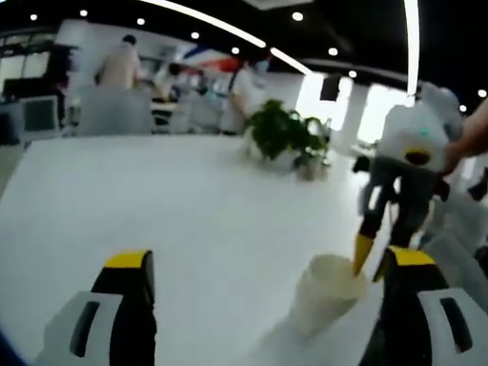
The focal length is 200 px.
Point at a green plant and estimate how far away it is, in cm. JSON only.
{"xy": [279, 129], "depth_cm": 79.8}
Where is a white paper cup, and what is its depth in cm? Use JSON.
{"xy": [331, 297], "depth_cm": 16.3}
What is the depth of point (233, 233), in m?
0.41
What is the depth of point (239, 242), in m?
0.39
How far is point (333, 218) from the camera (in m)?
0.57
